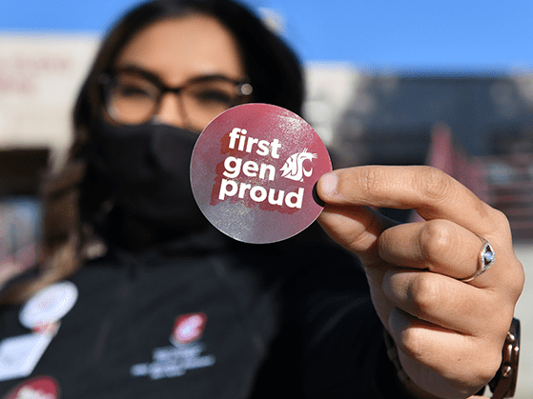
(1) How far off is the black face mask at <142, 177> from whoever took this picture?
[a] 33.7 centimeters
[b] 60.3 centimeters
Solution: b
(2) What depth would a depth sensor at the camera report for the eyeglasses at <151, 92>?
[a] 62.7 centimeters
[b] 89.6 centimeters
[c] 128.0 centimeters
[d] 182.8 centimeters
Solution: a
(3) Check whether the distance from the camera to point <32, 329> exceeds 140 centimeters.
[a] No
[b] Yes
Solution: a
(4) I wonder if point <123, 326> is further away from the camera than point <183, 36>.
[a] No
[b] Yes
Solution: a
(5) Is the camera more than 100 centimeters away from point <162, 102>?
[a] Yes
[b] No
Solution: b
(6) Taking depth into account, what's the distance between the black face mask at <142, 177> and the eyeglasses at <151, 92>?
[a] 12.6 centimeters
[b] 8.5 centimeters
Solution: b
